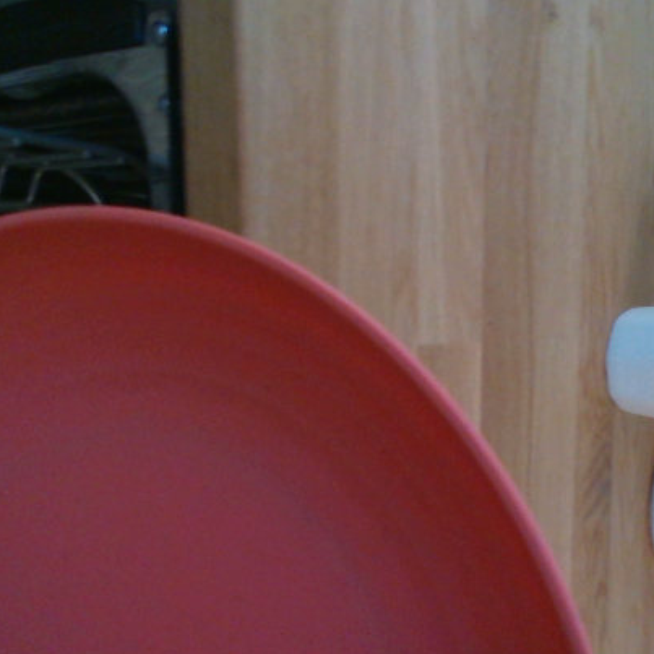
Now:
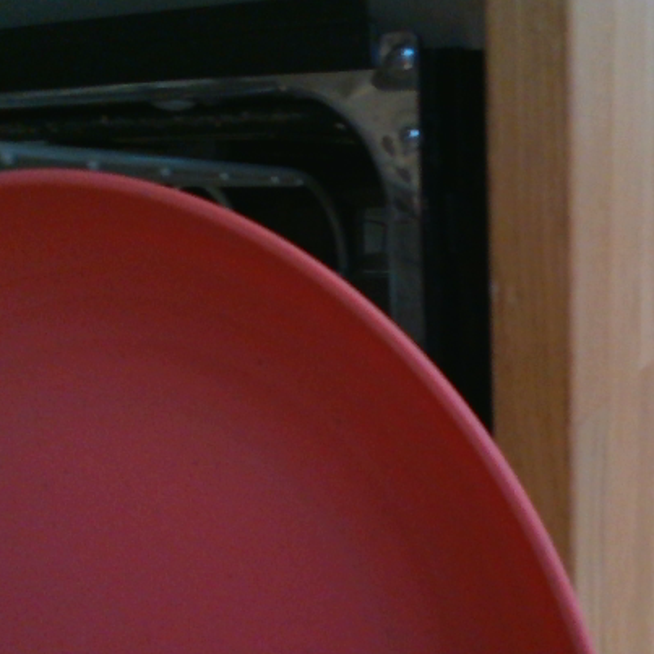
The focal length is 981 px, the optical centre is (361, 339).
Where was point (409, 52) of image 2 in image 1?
[163, 29]
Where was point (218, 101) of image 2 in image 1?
[49, 88]
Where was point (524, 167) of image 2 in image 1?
[208, 117]
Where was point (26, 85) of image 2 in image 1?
out of view
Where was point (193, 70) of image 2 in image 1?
[18, 57]
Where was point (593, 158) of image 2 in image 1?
[293, 115]
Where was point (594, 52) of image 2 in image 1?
[289, 16]
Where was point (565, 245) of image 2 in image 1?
[240, 190]
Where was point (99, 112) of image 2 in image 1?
out of view
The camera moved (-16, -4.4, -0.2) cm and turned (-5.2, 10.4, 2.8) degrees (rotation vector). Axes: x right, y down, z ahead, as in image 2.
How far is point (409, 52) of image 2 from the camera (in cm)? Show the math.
Same point in image 1: (163, 29)
Lens distortion: small
Without the rotation = (163, 29) rotated by (5.2, -10.4, -2.8) degrees = (-61, -78)
Shift in x = -61 - 409 = -470 px
Pixels from centre = -61 - 361 = -422 px
Depth = (focal length × move right - pixels from centre × move ahead) / shift = (981 × (-16) - (-422) × (-0.2)) / (-470) = (-15696 - 84.4) / (-470) = -15780.4 / (-470) = 33.6 cm
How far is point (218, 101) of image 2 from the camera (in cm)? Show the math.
Same point in image 1: (49, 88)
Lens distortion: small
Without the rotation = (49, 88) rotated by (5.2, -10.4, -2.8) degrees = (-190, -13)
Shift in x = -190 - 218 = -408 px
Pixels from centre = -190 - 361 = -551 px
Depth = (focal length × move right - pixels from centre × move ahead) / shift = (981 × (-16) - (-551) × (-0.2)) / (-408) = (-15696 - 110.2) / (-408) = -15806.2 / (-408) = 38.7 cm
